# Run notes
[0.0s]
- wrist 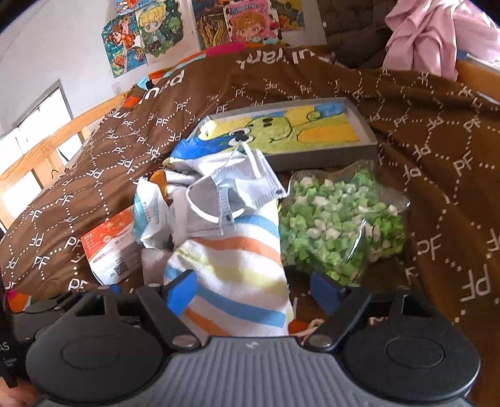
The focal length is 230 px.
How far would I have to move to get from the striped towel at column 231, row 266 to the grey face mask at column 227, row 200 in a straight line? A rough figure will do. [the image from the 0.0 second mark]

5cm

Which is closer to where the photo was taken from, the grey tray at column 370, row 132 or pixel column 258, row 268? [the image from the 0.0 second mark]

pixel column 258, row 268

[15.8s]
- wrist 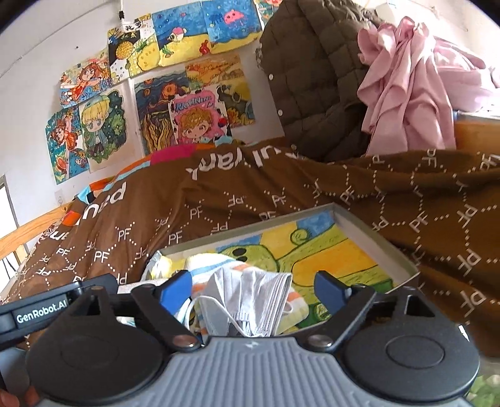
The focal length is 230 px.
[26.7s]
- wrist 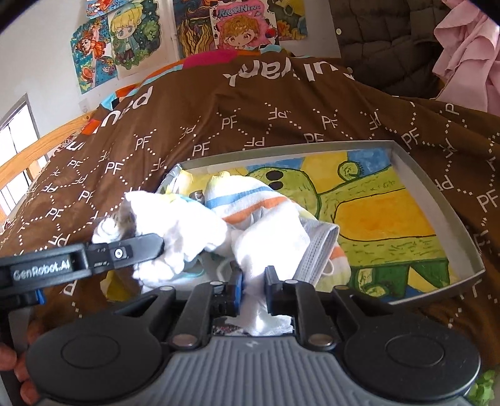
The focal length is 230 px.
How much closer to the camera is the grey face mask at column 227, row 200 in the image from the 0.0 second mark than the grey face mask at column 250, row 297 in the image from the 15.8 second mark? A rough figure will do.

5cm

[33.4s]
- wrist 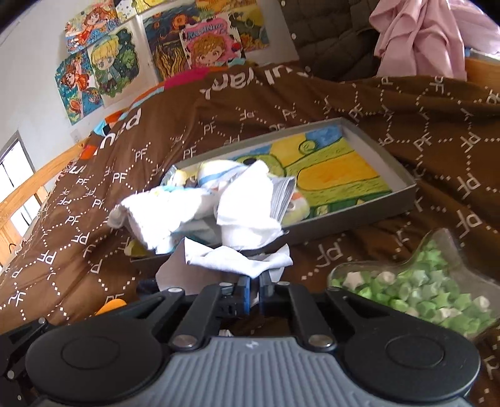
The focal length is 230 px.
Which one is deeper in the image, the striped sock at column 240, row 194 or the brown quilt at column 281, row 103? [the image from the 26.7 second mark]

the brown quilt

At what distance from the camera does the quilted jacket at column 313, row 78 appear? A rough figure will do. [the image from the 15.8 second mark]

61cm

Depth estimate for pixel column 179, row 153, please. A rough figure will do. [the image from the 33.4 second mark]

48cm

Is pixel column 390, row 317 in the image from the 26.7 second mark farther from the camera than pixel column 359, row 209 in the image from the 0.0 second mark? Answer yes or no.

no

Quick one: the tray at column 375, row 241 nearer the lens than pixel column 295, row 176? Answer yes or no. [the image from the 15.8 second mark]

yes

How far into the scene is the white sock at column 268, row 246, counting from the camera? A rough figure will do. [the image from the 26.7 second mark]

15cm

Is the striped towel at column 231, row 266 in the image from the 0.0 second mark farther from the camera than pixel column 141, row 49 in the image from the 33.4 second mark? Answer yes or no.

no

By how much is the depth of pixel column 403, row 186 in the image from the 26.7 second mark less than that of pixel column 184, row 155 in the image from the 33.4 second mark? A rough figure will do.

22cm

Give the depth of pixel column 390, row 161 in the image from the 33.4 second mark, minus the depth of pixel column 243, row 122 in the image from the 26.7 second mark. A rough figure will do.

-14cm

